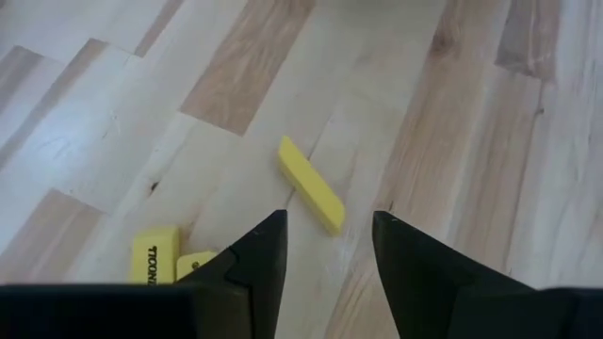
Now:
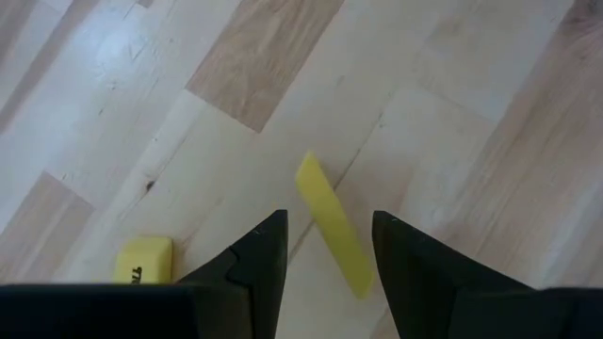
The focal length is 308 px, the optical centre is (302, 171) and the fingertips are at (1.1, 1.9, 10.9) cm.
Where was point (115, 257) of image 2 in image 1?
[128, 246]
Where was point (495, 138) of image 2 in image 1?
[405, 123]
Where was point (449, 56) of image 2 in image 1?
[367, 75]
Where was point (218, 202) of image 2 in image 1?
[214, 191]
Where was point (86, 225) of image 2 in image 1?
[95, 227]
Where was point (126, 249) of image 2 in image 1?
[140, 235]
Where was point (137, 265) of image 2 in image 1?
[152, 245]
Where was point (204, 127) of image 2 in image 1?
[197, 137]
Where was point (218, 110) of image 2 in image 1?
[207, 123]
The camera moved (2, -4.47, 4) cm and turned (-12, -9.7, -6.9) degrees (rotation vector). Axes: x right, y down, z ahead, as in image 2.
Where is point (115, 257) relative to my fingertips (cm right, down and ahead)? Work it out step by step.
Same point in image 1: (128, 246)
Lens distortion: small
Corrected for the turn = (128, 246) rotated by (12, 9.7, 6.9) degrees = (191, 161)
Disparity in y = 161 - 257 = -96 px
Pixels from centre = 161 - 171 = -10 px
Depth = (focal length * move down - pixels from centre * move ahead) / disparity = (308 * (-4.47) - (-10) * 4) / (-96) = (-1376.76 - (-40)) / (-96) = -1336.76 / (-96) = 13.9 cm
Right of the camera = (x - centre x) * depth / focal length = (115 - 302) * 13.9 / 308 = -8.4 cm
Down from the camera = (y - centre y) * depth / focal length = (257 - 171) * 13.9 / 308 = 3.9 cm
From the fingertips = (right, down, depth) - fingertips = (-8.4, 3.9, 13.9) - (1.1, 1.9, 10.9) = (-9.5, 2.0, 3.0) cm
Would the fingertips close on that exact spot? no
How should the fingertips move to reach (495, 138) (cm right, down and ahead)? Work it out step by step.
Same point in image 1: (405, 123)
Lens distortion: small
Corrected for the turn = (405, 123) rotated by (12, 9.7, 6.9) degrees = (485, 65)
Disparity in y = 65 - 138 = -73 px
Pixels from centre = 65 - 171 = -106 px
Depth = (focal length * move down - pixels from centre * move ahead) / disparity = (308 * (-4.47) - (-106) * 4) / (-73) = (-1376.76 - (-424)) / (-73) = -952.76 / (-73) = 13.1 cm
Right of the camera = (x - centre x) * depth / focal length = (495 - 302) * 13.1 / 308 = 8.2 cm
Down from the camera = (y - centre y) * depth / focal length = (138 - 171) * 13.1 / 308 = -1.4 cm
From the fingertips = (right, down, depth) - fingertips = (8.2, -1.4, 13.1) - (1.1, 1.9, 10.9) = (7.1, -3.3, 2.2) cm
Would the fingertips close on that exact spot? no
